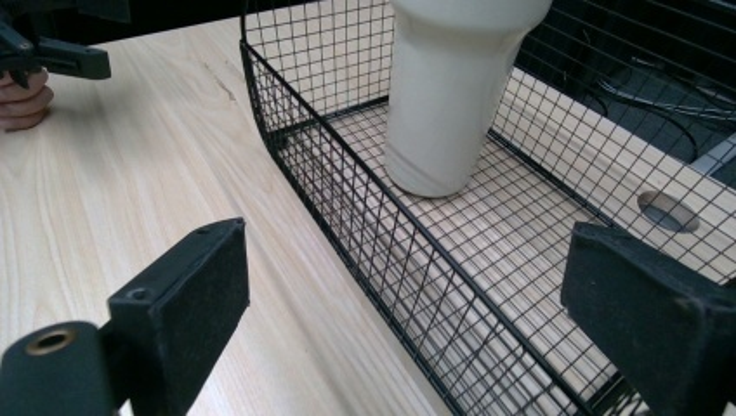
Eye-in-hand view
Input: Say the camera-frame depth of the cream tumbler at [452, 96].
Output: Maybe 239 mm.
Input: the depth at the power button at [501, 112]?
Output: This image doesn't seem to have a power button in it.
